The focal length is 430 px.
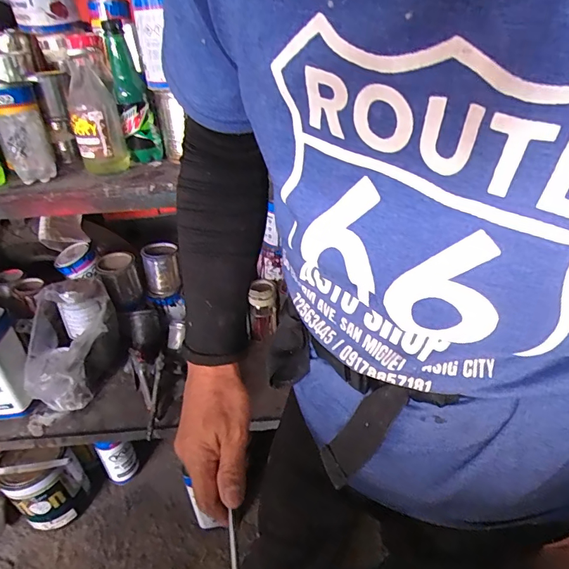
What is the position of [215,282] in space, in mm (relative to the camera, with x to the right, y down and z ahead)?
(-63, -2, 389)

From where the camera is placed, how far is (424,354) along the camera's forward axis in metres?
0.24

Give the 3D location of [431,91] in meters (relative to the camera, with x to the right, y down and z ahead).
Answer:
(0.055, -0.072, 0.158)

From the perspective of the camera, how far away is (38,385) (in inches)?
34.54

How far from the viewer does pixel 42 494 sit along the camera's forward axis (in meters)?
1.03

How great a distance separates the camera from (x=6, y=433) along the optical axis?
0.96 meters

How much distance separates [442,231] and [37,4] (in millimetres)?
868

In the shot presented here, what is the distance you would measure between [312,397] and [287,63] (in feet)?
0.86

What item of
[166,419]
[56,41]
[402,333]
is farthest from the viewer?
[166,419]

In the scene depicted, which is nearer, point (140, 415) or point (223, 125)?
point (223, 125)

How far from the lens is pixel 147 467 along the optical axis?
4.067ft

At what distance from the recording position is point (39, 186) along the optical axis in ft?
2.07

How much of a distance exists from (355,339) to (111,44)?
611mm

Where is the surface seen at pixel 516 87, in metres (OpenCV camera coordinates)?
(0.075, -0.064, 0.138)

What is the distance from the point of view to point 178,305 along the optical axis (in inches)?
47.11

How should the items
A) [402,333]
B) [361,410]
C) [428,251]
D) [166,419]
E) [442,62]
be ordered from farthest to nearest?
[166,419] → [361,410] → [402,333] → [428,251] → [442,62]

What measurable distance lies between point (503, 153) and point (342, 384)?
8.31 inches

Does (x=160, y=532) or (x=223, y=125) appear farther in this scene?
(x=160, y=532)

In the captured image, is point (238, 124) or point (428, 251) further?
point (238, 124)

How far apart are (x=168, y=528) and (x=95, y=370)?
0.46m

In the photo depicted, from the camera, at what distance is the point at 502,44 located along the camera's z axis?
0.14 metres

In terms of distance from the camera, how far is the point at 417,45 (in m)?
0.15

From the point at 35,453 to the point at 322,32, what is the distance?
47.88 inches
